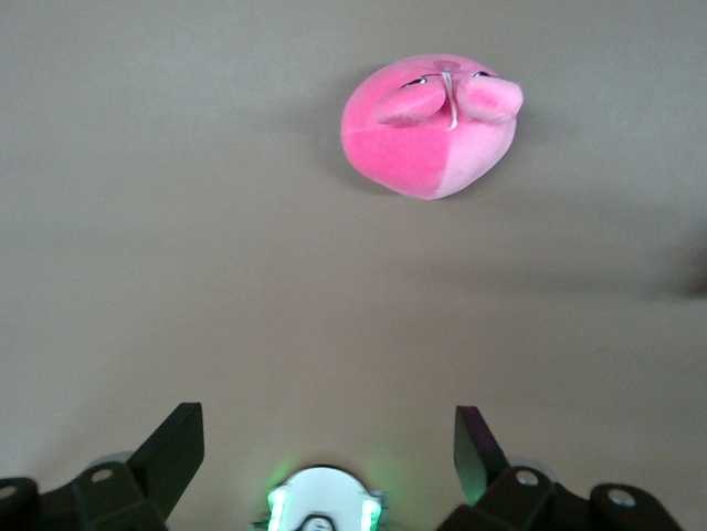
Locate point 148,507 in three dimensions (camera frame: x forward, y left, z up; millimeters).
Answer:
(89, 44, -50)

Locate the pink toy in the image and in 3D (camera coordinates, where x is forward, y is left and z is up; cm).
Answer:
(429, 125), at (37.6, -6.4, 12.7)

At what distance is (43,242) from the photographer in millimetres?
619

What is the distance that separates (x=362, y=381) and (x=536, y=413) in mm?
270

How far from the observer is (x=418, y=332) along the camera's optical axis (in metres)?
0.62

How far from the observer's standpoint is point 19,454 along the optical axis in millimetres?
743

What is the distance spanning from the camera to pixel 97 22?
0.53 metres

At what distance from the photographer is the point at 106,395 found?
0.69m

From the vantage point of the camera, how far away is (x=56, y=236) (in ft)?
2.02

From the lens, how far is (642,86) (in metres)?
0.51

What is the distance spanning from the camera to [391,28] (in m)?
0.51

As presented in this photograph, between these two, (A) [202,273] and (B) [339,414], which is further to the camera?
(B) [339,414]

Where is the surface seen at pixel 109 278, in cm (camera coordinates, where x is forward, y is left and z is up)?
(63.0, 36.6, -1.2)

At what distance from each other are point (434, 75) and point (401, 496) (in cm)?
65.2

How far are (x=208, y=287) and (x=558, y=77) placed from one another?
1.767 ft

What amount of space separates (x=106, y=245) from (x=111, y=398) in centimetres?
26.3

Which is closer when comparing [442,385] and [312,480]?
[442,385]

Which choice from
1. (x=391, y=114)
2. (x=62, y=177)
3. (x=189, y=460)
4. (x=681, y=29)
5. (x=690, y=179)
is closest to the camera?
(x=189, y=460)
